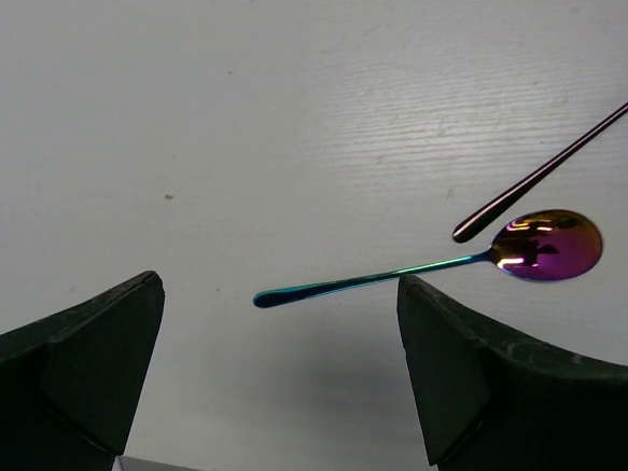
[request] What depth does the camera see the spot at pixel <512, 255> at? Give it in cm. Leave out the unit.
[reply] 24.6
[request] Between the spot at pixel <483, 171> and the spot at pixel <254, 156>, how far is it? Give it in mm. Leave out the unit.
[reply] 149
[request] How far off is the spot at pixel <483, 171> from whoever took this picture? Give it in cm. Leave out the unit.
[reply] 25.8
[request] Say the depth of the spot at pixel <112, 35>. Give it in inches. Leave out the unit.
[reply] 12.8
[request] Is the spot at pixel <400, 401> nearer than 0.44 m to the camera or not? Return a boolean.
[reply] true
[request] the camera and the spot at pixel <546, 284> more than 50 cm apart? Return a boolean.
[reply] false
